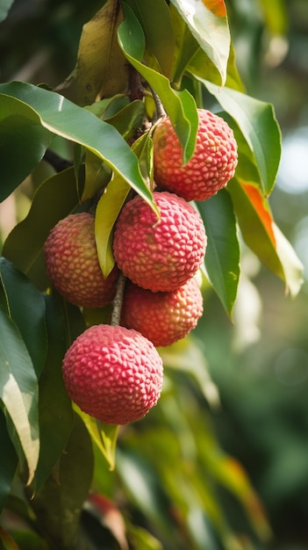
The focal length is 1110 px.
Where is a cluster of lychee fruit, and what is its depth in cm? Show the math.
Location: (147, 272)
Opposite edges: (87, 412), (203, 112)
Apparent span = √((203 - 87)² + (412 - 112)²) = 322 px
Physical span ≈ 11.0 cm
Depth = focal length × physical span / apparent span = 1110 × 11.0 / 322 = 37.9 cm
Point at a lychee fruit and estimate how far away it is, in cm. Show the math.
Location: (113, 373)
Opposite edges: (73, 342), (153, 406)
Apparent span = √((153 - 73)² + (406 - 342)²) = 102 px
Physical span ≈ 3.4 cm
Depth = focal length × physical span / apparent span = 1110 × 3.4 / 102 = 37.0 cm
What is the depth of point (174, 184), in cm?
38.8
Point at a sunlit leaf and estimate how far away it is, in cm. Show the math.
Location: (160, 84)
Opposite edges: (125, 7), (195, 144)
Apparent span = √((195 - 125)² + (144 - 7)²) = 154 px
Physical span ≈ 5.2 cm
Depth = focal length × physical span / apparent span = 1110 × 5.2 / 154 = 37.5 cm
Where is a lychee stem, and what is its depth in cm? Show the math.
Location: (118, 300)
Opposite edges: (114, 325), (122, 273)
Apparent span = √((122 - 114)² + (325 - 273)²) = 53 px
Physical span ≈ 1.8 cm
Depth = focal length × physical span / apparent span = 1110 × 1.8 / 53 = 37.7 cm
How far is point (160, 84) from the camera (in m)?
0.373
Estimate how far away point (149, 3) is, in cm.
40.9
